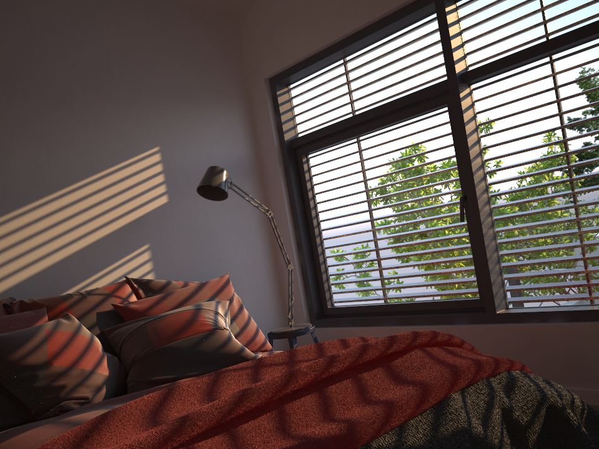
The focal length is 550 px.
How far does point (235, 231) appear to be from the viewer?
4.10m

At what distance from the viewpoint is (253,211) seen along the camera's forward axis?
13.9ft

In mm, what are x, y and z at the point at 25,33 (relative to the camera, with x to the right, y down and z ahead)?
(-1591, -1106, 3292)

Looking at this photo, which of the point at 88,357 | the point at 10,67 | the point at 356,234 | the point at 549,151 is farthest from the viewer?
the point at 356,234

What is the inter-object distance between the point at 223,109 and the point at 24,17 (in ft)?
4.64

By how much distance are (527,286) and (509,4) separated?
1.55 m

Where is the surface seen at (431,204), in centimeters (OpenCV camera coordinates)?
(84, -13, 350)

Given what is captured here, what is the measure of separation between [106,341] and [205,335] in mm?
615

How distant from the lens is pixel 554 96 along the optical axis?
292 cm

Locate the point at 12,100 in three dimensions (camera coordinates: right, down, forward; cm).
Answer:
(-162, -70, 318)

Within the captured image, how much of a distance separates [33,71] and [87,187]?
72 cm

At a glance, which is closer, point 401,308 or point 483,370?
point 483,370

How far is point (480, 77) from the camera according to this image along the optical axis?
3.15 meters

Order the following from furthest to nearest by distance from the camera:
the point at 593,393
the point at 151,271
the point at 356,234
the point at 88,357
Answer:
the point at 356,234
the point at 151,271
the point at 593,393
the point at 88,357

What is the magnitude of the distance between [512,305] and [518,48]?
1.43 metres

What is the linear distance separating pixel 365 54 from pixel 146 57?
1.48m

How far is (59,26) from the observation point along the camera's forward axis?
344cm

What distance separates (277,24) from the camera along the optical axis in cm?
412

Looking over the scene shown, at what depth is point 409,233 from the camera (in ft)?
12.0

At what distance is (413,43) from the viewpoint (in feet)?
11.5

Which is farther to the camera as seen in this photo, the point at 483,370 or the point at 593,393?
the point at 593,393

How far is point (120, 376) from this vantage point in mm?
2495

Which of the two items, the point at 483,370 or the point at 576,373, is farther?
the point at 576,373
